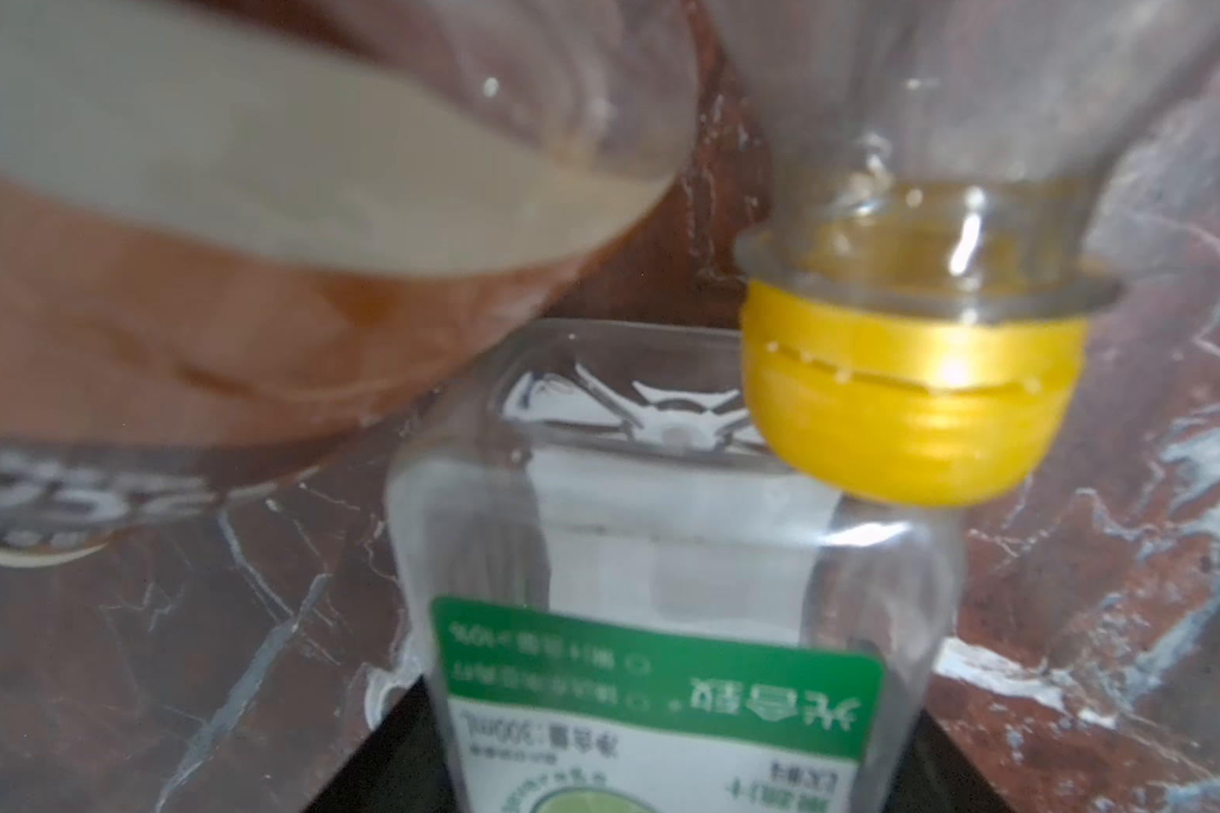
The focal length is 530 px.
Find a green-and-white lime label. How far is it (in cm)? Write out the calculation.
Location: (626, 735)
Edges: (452, 718), (855, 773)
Span in pixels = √((855 − 452)² + (773 − 718)²) = 407 px
Real span ≈ 4.8 cm
Distance = focal length × real span ÷ span in pixels = 530 × 4.8 ÷ 407 = 6.3 cm
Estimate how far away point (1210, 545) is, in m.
0.088
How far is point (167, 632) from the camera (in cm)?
16.4
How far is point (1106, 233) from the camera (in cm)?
7.2
